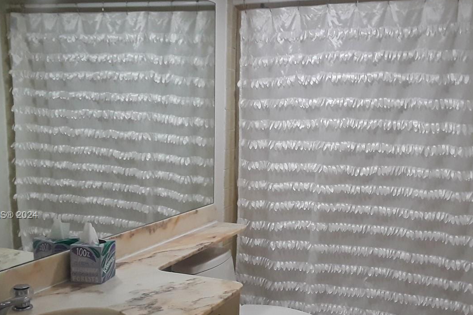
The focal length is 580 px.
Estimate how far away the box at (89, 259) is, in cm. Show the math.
Edges: (69, 261), (115, 261)
Physical size: about 15.6 cm
Apparent size = 115 - 69 = 46 px
Distance from the camera = focal length * physical size / apparent size = 580 * 15.6 / 46 = 196.7 cm
